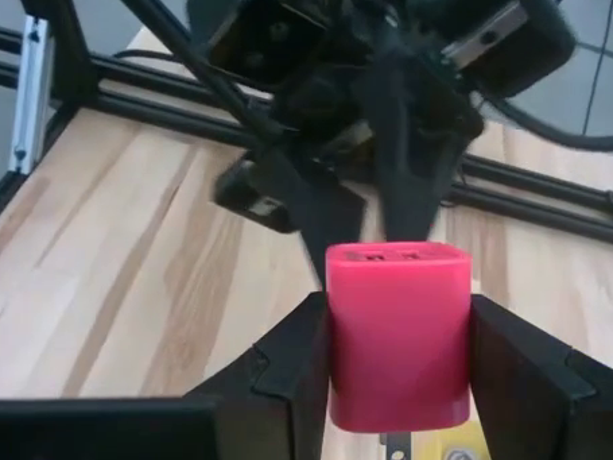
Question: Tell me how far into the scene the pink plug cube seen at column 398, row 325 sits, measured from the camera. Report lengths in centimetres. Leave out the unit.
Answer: 9.2

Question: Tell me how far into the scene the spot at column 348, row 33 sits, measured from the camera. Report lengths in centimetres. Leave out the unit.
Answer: 18.9

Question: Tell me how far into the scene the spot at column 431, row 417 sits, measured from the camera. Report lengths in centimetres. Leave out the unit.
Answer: 9.4

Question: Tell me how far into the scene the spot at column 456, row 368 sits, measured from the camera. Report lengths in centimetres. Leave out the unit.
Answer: 9.3

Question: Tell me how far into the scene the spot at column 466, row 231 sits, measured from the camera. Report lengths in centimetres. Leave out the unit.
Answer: 52.2

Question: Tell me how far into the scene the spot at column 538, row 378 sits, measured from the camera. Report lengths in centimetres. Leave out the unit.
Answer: 6.3

